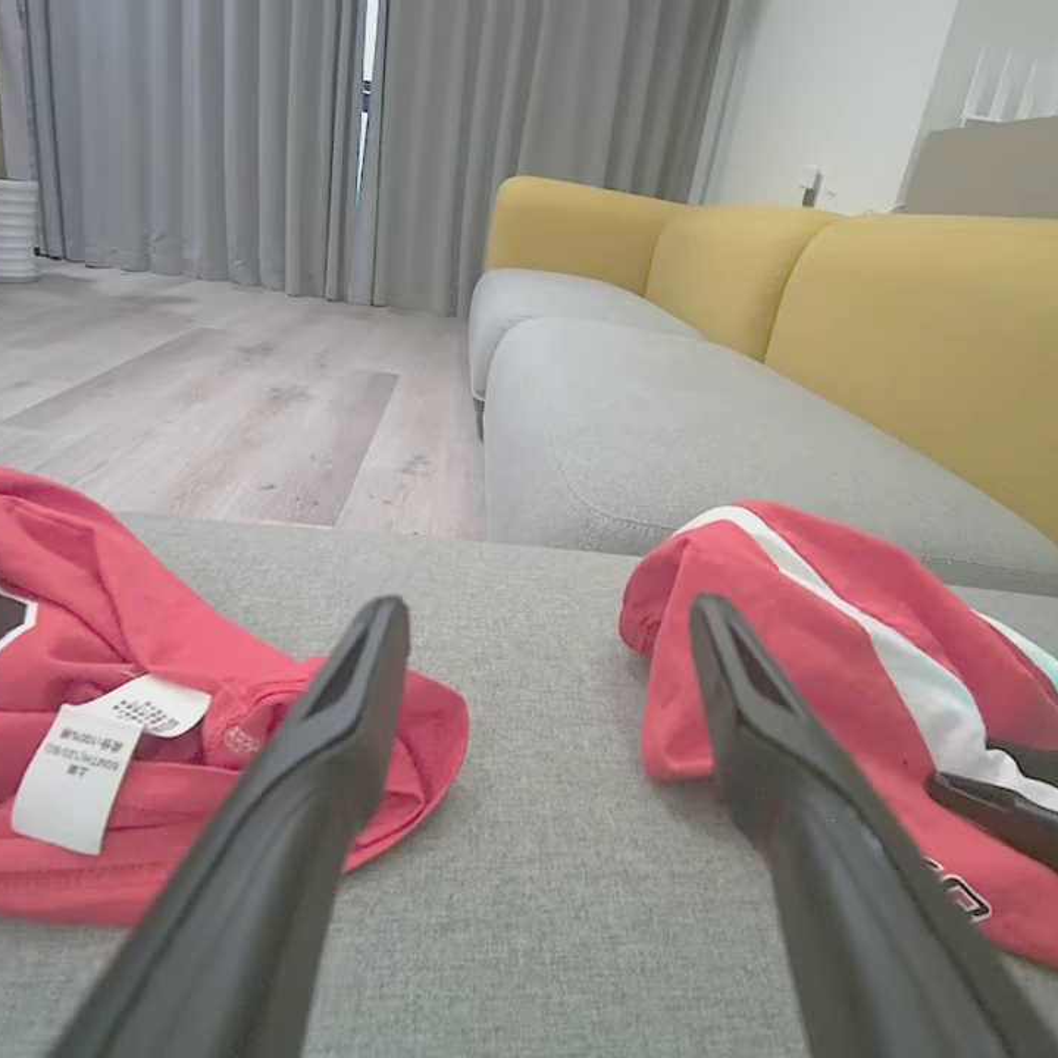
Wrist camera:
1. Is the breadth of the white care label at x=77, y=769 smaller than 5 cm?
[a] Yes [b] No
[a] Yes
